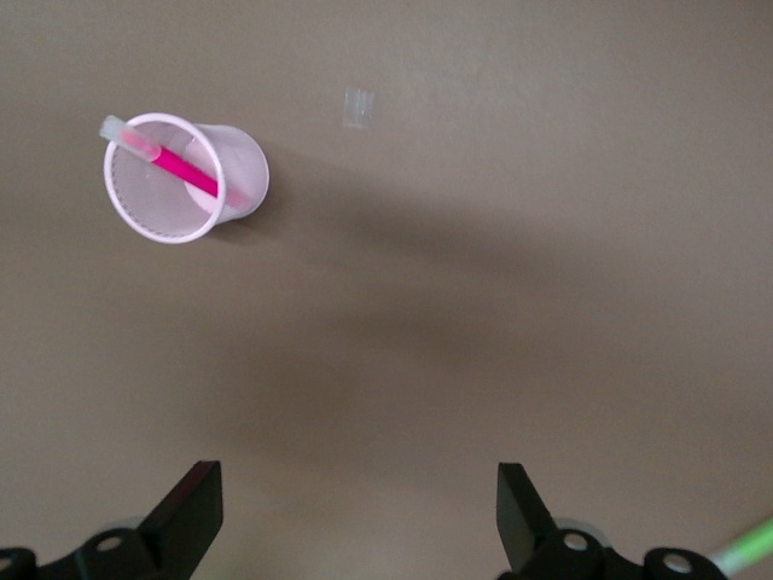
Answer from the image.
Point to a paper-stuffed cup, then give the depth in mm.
paper-stuffed cup not visible

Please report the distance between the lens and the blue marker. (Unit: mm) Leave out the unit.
no blue marker visible

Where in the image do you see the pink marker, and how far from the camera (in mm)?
[185, 169], 343 millimetres

